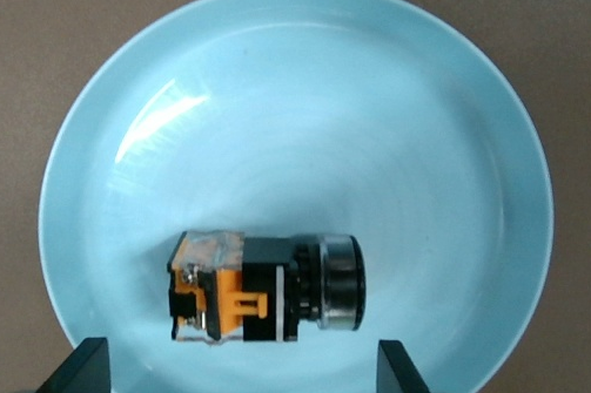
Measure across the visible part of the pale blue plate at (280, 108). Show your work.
Real size ≈ 18.3 cm
Edges: (74, 343), (515, 94)
Apparent size = √((515 - 74)² + (343 - 94)²) = 506 px
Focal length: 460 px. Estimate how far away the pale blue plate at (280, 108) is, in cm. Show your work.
Distance from the camera = focal length · real size / apparent size = 460 · 18.3 / 506 = 16.6 cm
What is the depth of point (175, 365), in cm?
19.1
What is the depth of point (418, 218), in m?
0.177
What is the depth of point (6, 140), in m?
0.175
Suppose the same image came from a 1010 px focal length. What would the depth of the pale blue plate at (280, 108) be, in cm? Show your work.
Distance from the camera = focal length · real size / apparent size = 1010 · 18.3 / 506 = 36.5 cm
